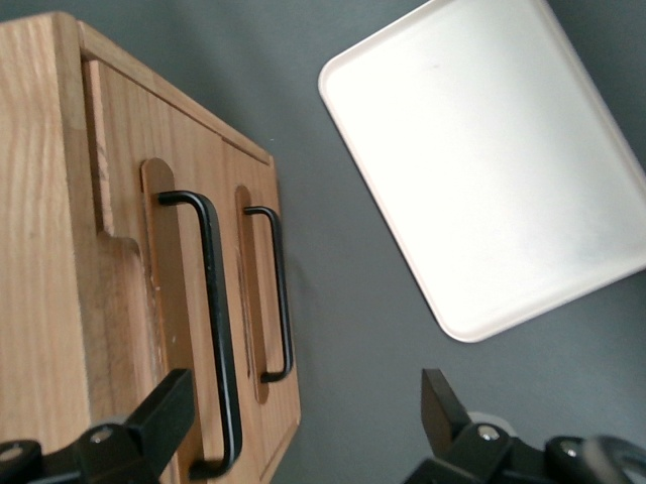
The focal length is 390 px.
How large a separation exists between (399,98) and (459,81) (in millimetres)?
72

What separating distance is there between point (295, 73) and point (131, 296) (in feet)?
1.264

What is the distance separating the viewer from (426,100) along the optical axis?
463 mm

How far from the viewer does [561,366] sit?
442 mm

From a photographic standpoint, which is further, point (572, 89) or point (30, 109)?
point (572, 89)

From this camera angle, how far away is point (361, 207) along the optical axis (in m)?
0.480

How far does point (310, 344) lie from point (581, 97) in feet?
1.410

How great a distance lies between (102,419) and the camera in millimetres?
171

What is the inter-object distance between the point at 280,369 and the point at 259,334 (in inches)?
2.18

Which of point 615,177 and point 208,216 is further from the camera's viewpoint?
point 615,177

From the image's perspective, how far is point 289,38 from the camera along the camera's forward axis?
0.492 m

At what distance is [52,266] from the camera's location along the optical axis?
17.1 cm

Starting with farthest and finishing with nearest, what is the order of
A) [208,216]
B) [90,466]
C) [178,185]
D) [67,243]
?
[178,185] > [208,216] > [67,243] > [90,466]

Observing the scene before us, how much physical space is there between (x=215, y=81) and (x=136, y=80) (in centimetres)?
31.4

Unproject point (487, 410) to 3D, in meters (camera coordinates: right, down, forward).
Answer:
(0.189, 0.200, 0.457)

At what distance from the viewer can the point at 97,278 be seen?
18.0cm

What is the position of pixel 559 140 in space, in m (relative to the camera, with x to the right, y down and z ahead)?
(0.264, -0.116, 0.438)

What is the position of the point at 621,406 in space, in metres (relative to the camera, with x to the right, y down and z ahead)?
(0.328, 0.184, 0.431)

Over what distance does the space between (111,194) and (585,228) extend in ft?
1.534

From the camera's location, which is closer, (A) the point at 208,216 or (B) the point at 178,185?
(A) the point at 208,216

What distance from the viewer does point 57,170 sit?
170 millimetres

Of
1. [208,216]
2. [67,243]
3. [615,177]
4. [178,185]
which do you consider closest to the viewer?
[67,243]

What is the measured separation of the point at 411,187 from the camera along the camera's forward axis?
46.9 cm
